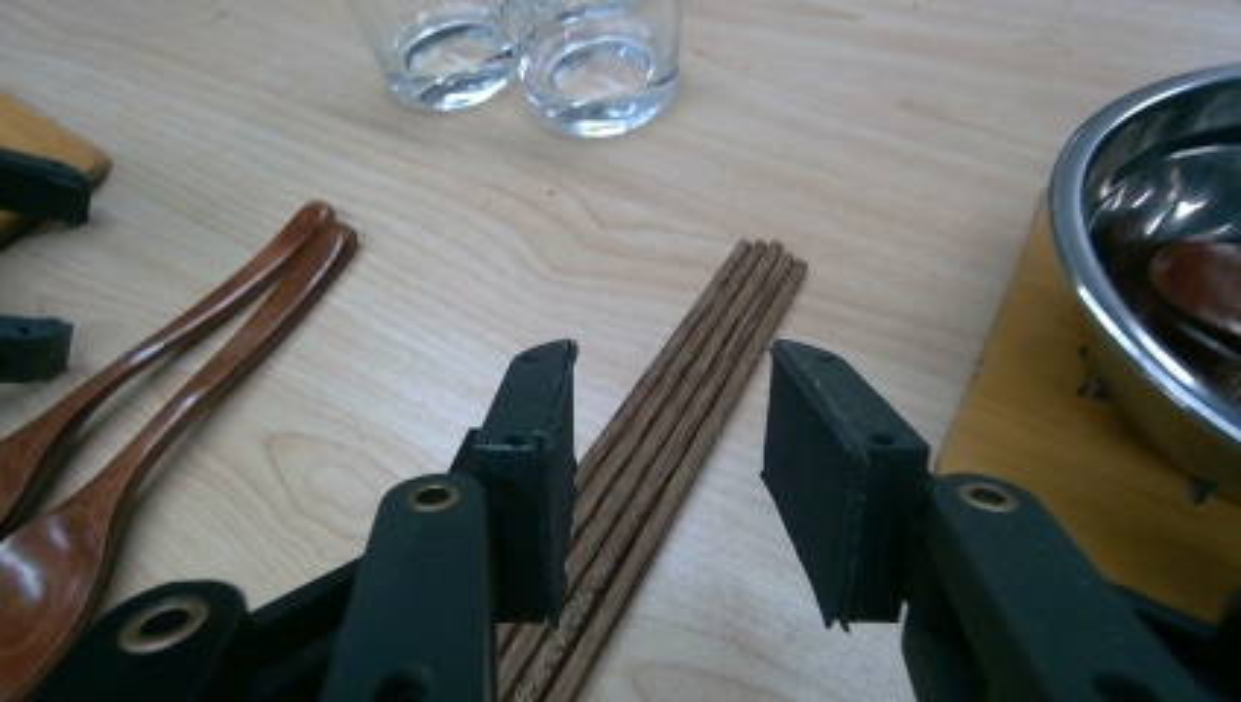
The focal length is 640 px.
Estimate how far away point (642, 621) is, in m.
0.150
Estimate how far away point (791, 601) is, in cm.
14.8
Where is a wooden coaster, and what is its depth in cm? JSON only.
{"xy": [1055, 440], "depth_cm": 15.9}
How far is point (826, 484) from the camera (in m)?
0.080
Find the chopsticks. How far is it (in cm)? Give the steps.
Position in the image: (718, 337)
Endpoints: (593, 446), (686, 496)
Apparent size = sqrt((686 - 593)**2 + (496 - 446)**2) = 106 px
Actual size ~ 2.8 cm
Depth = focal length * actual size / apparent size = 640 * 2.8 / 106 = 16.9 cm
